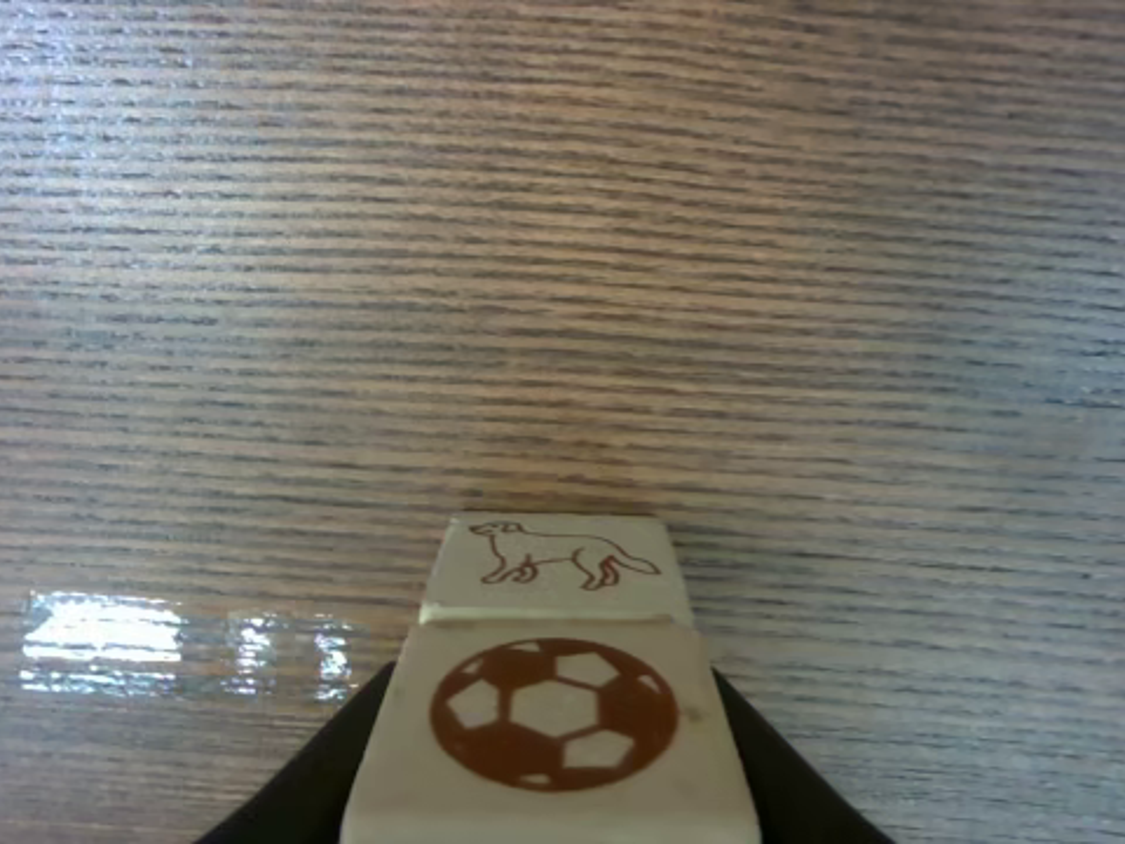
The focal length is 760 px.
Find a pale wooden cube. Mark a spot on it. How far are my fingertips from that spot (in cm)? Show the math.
Where the fingertips would meet: at (549, 699), depth ≈ 9.5 cm
Pale wooden cube: at (549, 739), depth ≈ 7.0 cm
Forward = object depth − fingertip depth = 7.0 − 9.5 = -2.5 cm
Right of the fingertips ≈ 0.0 cm
Down from the fingertips ≈ -0.5 cm
Straight-line distance = √(forward² + right² + down²) = √((-2.5)² + 0.0² + (-0.5)²) = 2.5 cm
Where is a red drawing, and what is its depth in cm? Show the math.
Pixel: (523, 549)
Opposite edges: (494, 552), (653, 563)
Apparent span = √((653 − 494)² + (563 − 552)²) = 159 px
Physical span ≈ 2.1 cm
Distance from the camera = focal length × physical span / apparent span = 760 × 2.1 / 159 = 10.0 cm
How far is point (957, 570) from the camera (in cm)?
11.4
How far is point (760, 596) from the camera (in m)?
0.115
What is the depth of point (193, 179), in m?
0.099
